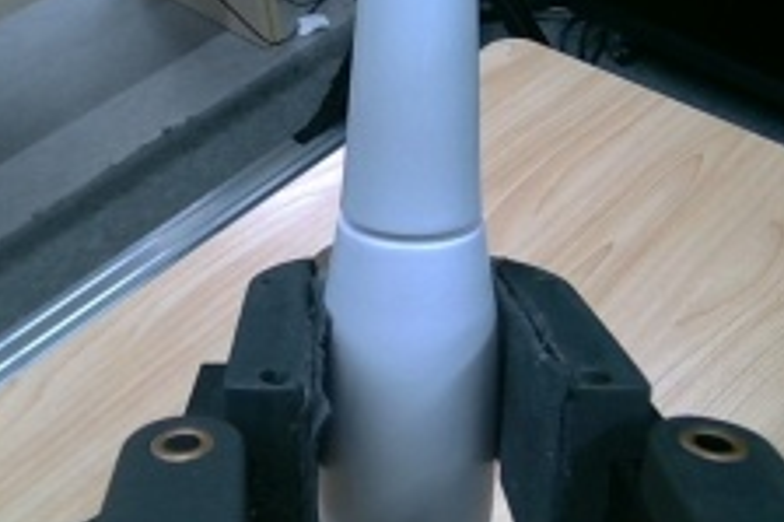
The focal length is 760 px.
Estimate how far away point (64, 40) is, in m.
1.777
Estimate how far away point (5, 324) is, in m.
1.247
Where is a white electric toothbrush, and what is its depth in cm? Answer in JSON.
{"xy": [411, 296], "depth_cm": 8.8}
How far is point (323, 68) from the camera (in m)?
1.598
